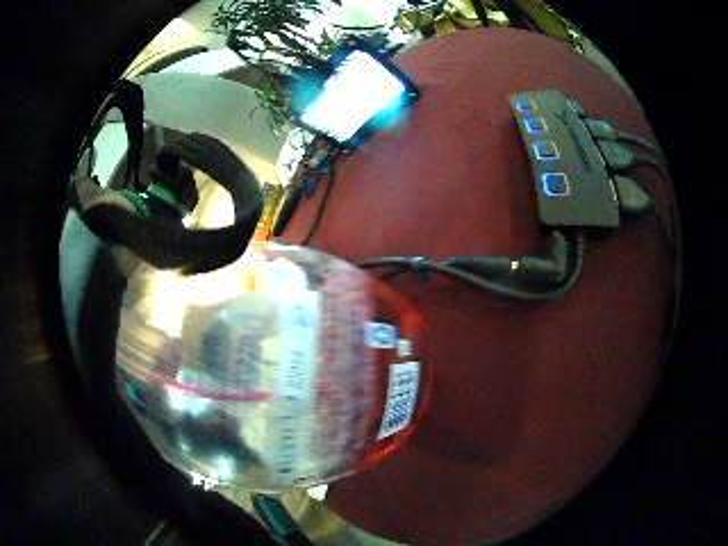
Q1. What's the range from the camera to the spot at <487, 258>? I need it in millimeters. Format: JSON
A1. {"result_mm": 67}

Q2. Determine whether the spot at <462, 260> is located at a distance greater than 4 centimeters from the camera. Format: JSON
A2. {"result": true}

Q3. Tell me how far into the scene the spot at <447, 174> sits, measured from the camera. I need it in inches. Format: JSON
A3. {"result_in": 4.3}

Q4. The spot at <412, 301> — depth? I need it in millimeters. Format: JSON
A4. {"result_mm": 107}

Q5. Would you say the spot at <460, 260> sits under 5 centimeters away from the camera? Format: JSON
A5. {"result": false}

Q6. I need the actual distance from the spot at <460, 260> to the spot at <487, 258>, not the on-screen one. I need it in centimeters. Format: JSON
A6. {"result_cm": 1.3}

